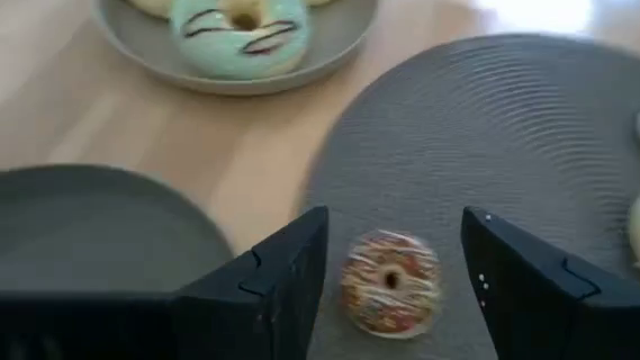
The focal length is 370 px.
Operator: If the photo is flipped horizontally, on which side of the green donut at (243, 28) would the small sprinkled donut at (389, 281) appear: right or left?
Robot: Left.
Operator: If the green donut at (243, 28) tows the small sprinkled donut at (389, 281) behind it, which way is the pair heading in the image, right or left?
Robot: Left.
